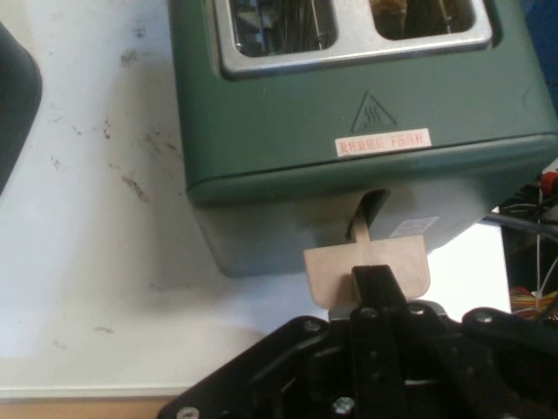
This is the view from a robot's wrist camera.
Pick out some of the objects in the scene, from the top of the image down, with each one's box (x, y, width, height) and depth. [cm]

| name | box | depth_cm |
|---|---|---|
| green toaster | [169, 0, 389, 277] | 16.8 |
| black plastic object | [0, 23, 42, 170] | 31.6 |

